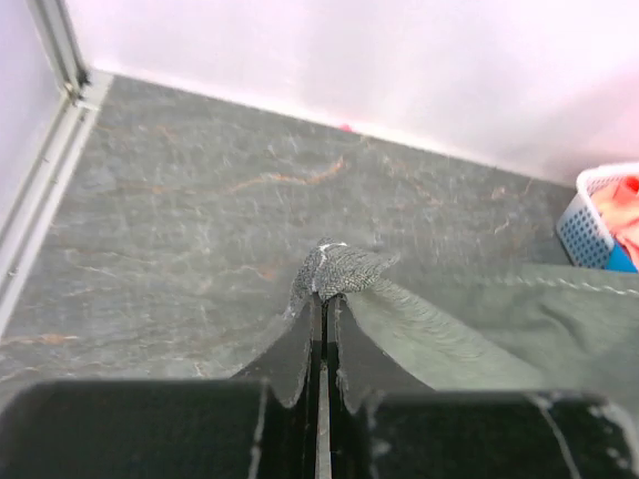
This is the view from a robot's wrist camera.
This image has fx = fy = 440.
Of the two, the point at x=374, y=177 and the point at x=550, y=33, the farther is the point at x=374, y=177.
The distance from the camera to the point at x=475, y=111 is 646 mm.
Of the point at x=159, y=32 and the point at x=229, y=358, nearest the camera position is the point at x=229, y=358.
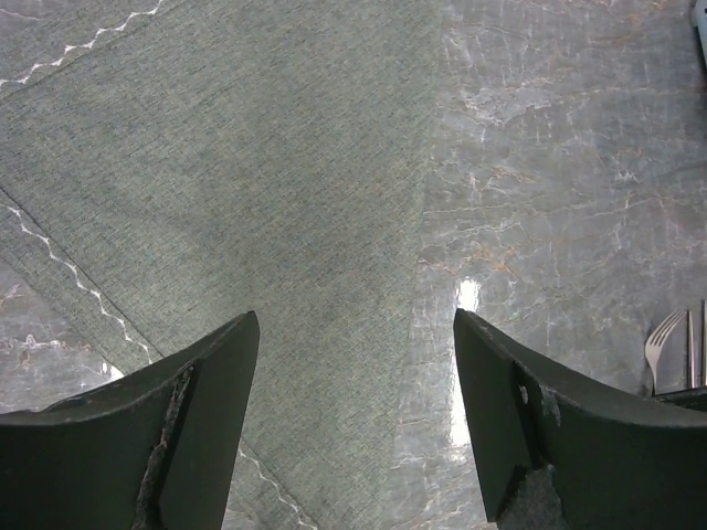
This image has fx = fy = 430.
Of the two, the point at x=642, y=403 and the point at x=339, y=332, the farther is the point at x=339, y=332.
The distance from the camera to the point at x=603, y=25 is 430 mm.
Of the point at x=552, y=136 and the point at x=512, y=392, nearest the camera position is the point at x=512, y=392.
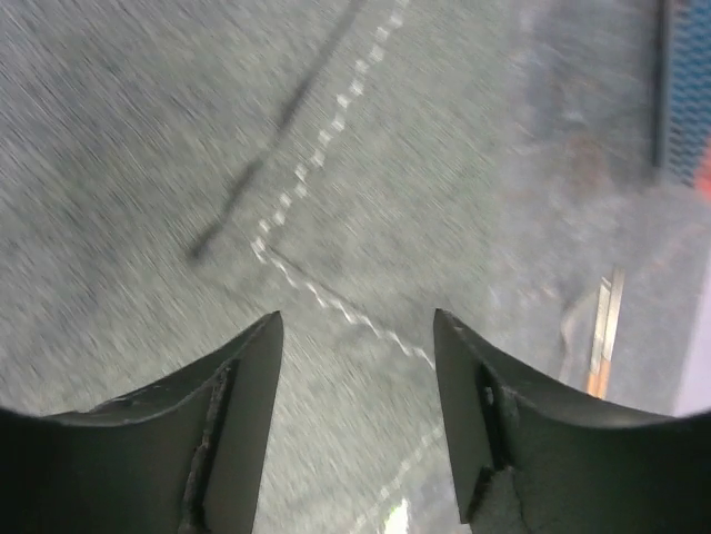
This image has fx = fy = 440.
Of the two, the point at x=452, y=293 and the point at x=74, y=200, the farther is the point at x=452, y=293.
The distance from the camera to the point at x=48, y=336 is 163 mm.
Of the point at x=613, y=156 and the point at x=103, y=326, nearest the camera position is the point at x=103, y=326.
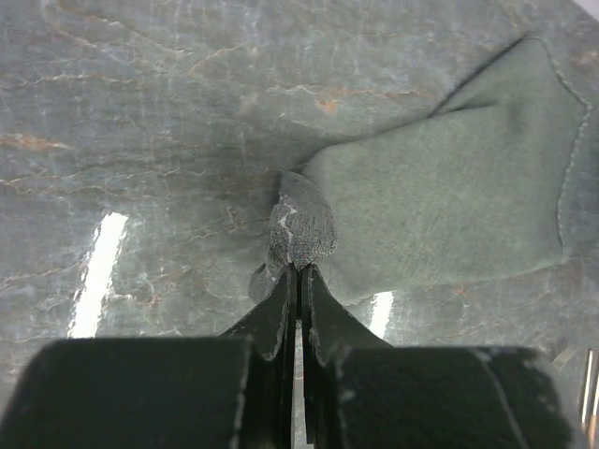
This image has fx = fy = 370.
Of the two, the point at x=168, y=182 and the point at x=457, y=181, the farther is the point at x=457, y=181.
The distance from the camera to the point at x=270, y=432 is 62 mm.
